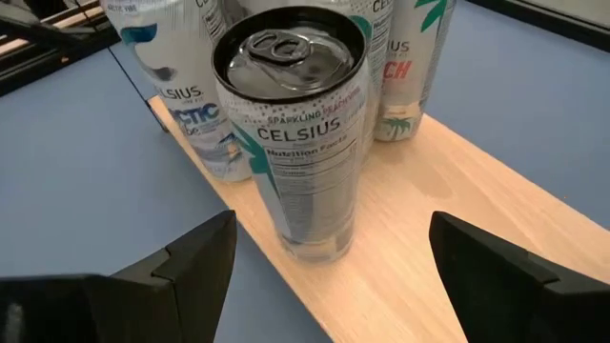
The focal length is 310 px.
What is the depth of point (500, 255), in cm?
7.3
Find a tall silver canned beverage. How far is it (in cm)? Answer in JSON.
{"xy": [291, 66], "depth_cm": 10.6}
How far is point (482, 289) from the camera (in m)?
0.079
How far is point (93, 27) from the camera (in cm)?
48.7
